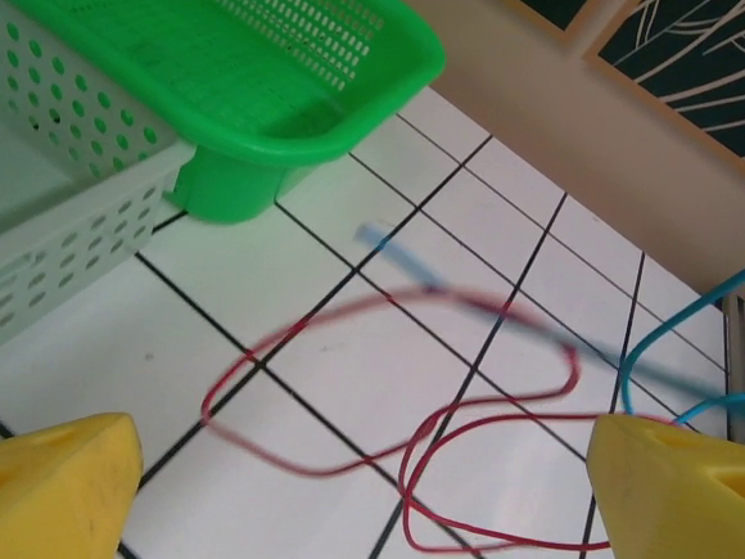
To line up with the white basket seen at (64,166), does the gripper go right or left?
left

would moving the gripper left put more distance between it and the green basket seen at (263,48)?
no

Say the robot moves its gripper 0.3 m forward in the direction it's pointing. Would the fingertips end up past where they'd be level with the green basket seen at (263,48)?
no

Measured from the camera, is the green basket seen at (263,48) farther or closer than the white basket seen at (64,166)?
farther

